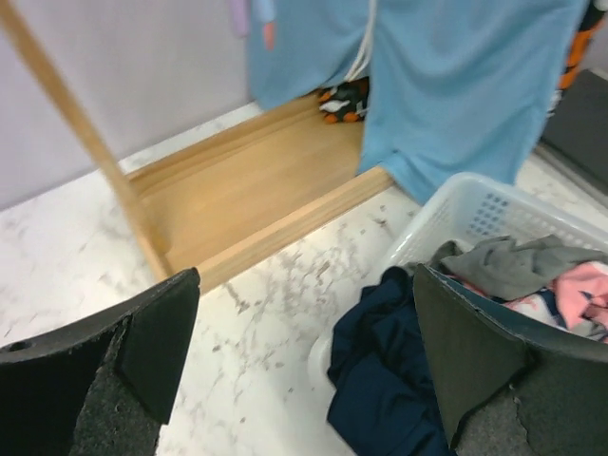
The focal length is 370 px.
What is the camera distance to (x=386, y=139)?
0.592 metres

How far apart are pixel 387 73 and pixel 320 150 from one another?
0.178 metres

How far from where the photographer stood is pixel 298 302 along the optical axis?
1.681ft

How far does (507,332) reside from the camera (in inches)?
3.26

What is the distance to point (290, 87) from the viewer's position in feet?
2.294

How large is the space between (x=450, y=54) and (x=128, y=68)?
0.492 meters

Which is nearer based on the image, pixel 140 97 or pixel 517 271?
pixel 517 271

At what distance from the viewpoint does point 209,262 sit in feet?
1.626

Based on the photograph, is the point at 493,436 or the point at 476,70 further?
the point at 476,70

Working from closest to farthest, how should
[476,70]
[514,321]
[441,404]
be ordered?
1. [514,321]
2. [441,404]
3. [476,70]

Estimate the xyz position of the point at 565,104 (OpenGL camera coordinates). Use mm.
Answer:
(454, 221, -652)

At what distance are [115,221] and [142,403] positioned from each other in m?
0.578

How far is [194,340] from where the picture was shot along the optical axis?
0.489 meters

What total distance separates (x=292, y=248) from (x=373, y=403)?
0.963 feet

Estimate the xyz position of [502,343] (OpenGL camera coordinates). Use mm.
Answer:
(42, -25, -80)

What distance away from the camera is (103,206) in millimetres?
626

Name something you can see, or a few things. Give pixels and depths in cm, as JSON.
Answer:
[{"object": "shorts", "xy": [465, 85], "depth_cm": 46.2}]

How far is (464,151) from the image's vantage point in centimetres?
50.6
